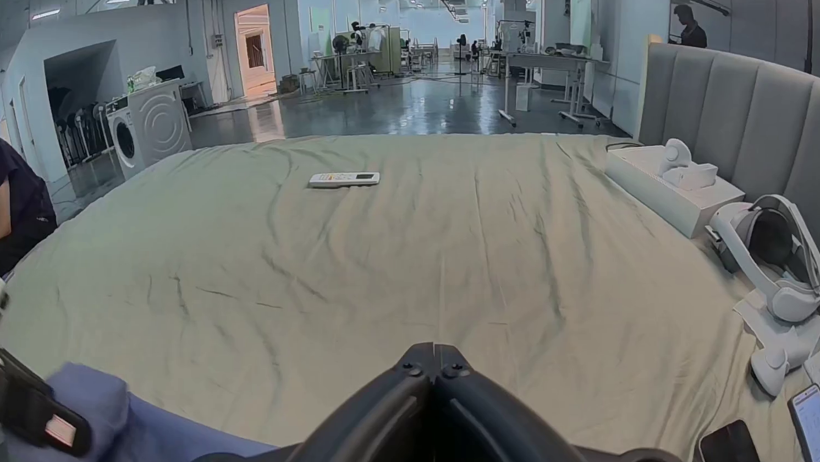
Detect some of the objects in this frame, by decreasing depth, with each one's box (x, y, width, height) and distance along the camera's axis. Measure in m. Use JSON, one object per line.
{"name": "grey metal table", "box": [498, 52, 110, 76], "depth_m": 2.845}
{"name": "white remote control", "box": [309, 172, 70, 16], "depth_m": 0.670}
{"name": "white box", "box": [606, 145, 138, 93], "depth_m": 0.573}
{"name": "white VR controller", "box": [658, 138, 60, 53], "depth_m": 0.507}

